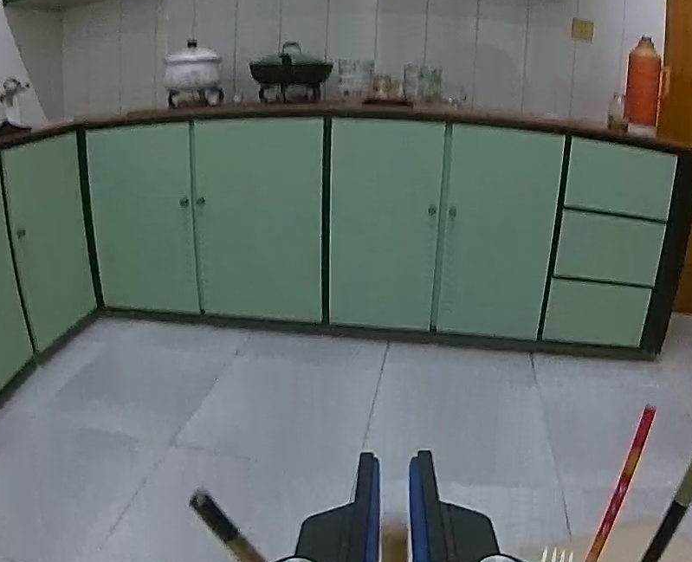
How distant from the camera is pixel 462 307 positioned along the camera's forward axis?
1.72 meters

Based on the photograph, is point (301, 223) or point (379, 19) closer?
point (301, 223)

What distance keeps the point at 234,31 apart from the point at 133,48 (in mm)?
498

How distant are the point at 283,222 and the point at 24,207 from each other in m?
0.88

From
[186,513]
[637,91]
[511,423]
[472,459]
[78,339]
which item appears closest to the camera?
[186,513]

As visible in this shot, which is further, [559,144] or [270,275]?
[270,275]

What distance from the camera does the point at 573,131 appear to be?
4.743 feet

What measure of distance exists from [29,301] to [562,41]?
7.026ft

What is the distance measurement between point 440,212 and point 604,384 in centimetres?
76.3

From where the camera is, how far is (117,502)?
3.496 ft

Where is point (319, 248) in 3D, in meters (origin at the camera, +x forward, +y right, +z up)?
(1.737, -0.088, 0.108)

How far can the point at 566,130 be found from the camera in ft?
4.75

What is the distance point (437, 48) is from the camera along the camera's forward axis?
1921 mm

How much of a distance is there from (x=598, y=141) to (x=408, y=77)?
0.62 m

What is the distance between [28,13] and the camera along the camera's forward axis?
6.104ft

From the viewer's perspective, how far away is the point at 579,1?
173.7 centimetres

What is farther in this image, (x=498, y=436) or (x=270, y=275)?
(x=270, y=275)

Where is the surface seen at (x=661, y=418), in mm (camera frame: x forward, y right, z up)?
(1345, 937, -398)

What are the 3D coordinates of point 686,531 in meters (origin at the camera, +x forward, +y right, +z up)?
(0.930, 0.772, -0.561)

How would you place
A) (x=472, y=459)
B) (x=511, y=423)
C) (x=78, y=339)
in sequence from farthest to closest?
(x=78, y=339) > (x=511, y=423) > (x=472, y=459)

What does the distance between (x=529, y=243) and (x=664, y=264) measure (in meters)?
0.47

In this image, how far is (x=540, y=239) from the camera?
158.5 centimetres

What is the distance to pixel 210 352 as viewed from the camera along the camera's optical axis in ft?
5.68
